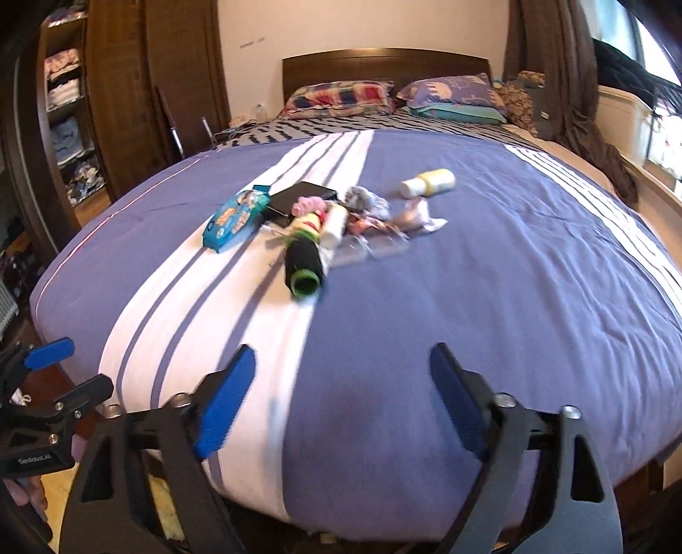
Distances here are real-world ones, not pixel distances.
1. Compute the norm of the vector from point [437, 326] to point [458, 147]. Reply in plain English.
It's about 60.0 cm.
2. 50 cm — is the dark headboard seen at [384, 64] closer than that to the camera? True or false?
false
